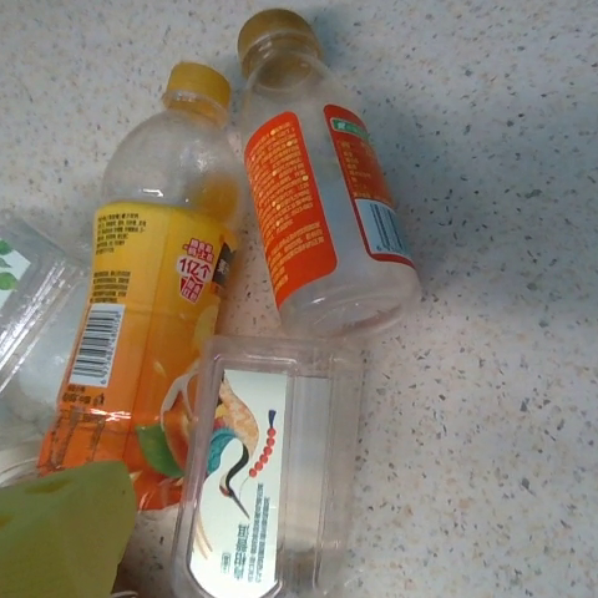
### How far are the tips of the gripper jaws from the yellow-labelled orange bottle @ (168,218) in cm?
15.3

